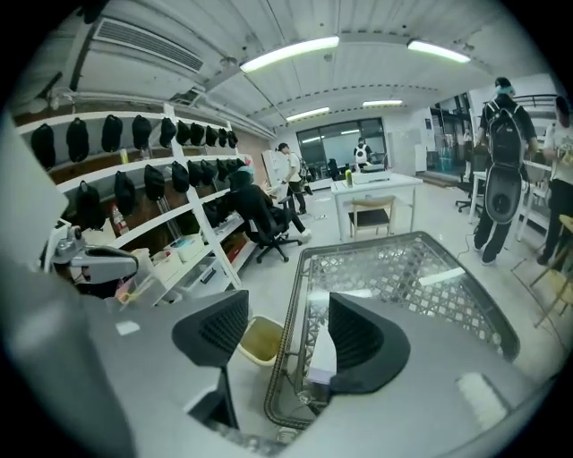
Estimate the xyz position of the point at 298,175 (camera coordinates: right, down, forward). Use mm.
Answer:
(192, -1049, 2658)

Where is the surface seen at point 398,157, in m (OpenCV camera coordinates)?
(3.632, -2.285, 3.428)

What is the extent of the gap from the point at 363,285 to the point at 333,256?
0.19 metres

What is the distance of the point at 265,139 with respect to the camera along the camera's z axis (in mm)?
4382

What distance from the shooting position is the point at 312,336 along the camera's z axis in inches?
11.27

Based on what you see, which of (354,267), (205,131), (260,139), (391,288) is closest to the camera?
(391,288)

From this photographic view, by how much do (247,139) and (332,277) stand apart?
4.07 m

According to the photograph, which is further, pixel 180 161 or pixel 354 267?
pixel 180 161

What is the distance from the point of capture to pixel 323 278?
463 millimetres

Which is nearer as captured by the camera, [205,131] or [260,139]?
[205,131]

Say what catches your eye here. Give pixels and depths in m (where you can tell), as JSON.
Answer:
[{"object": "bin", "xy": [260, 341], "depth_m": 0.636}, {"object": "paper", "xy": [322, 353]}]

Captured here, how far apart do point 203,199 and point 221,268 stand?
68.8 centimetres

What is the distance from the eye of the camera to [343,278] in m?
0.44

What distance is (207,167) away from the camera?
1.13 meters

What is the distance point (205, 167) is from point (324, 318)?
4.797 ft

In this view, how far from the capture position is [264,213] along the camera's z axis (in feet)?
4.52

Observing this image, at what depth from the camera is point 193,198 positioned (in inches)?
40.74

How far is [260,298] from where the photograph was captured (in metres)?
1.20
